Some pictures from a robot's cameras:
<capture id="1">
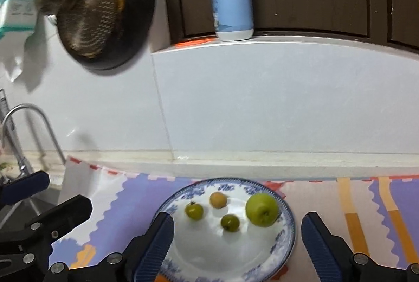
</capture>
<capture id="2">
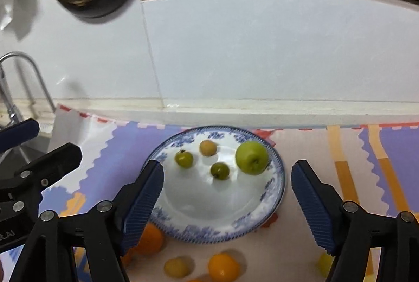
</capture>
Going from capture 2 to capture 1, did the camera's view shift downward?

No.

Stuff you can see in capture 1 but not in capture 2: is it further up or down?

Up.

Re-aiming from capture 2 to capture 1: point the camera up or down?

Up.

